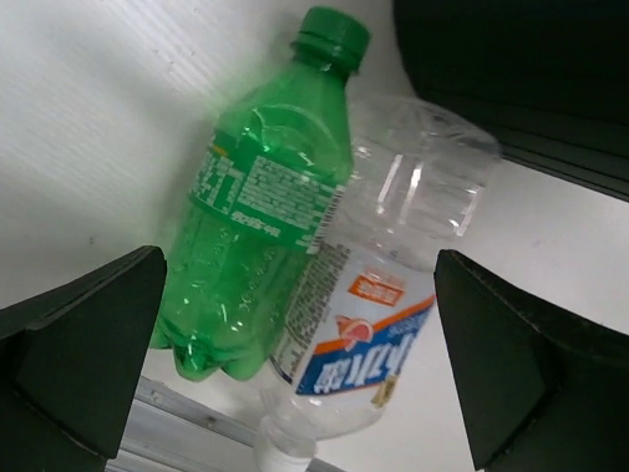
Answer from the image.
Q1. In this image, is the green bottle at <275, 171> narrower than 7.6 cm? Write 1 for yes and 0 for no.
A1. 1

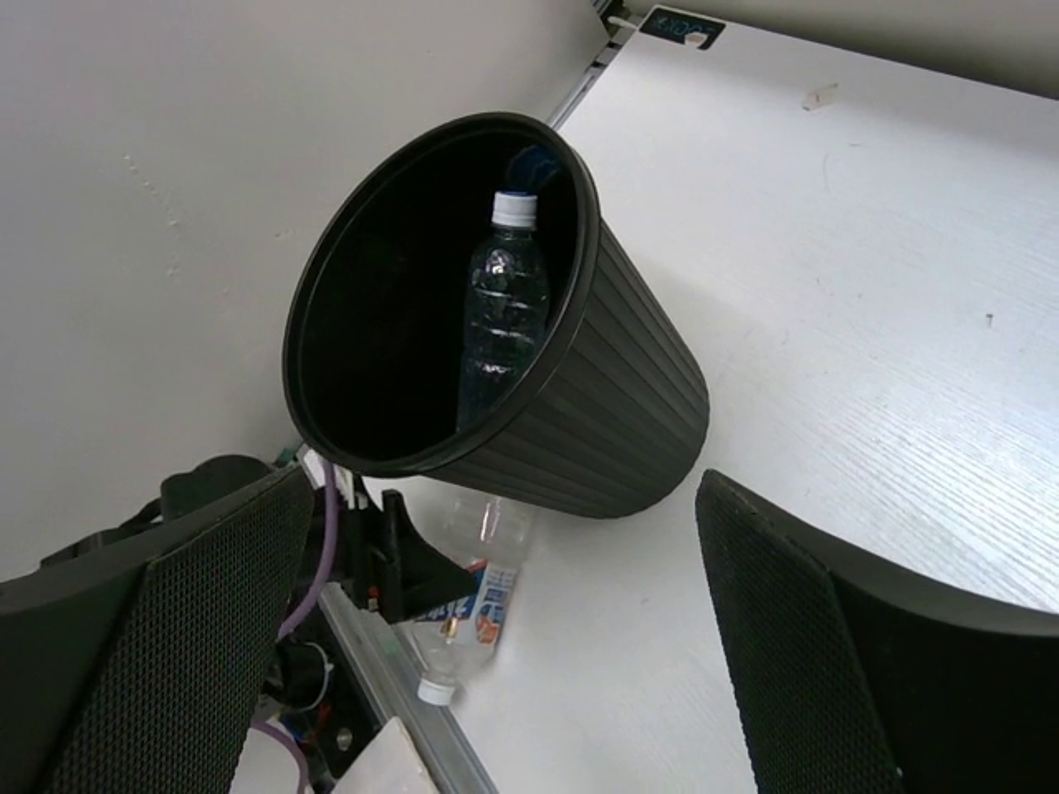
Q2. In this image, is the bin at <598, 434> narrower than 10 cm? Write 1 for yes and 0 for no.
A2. 0

